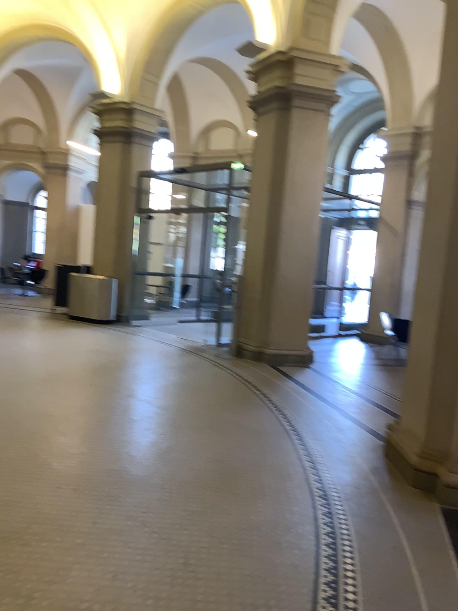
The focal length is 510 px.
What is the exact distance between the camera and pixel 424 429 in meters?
3.76

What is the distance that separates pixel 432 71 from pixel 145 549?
3.93 m

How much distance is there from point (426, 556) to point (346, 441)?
1.66 meters

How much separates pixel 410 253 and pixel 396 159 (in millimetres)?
834

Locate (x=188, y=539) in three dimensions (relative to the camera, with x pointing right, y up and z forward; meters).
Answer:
(-0.22, -1.31, 2.76)

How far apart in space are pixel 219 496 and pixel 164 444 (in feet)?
3.12

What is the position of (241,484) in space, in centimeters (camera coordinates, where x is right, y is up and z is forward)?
(9, -127, 347)

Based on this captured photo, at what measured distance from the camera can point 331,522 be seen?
3074 millimetres

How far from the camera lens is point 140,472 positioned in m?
3.54

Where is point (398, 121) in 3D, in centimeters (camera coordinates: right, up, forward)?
(141, 147, 421)

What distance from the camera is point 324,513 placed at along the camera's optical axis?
3.18 m

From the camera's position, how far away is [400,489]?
360 centimetres

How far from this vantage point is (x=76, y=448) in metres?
3.85

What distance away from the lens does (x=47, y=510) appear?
2.93m

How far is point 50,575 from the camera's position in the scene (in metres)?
2.37

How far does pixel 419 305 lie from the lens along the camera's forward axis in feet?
12.3

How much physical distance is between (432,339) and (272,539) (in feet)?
5.87
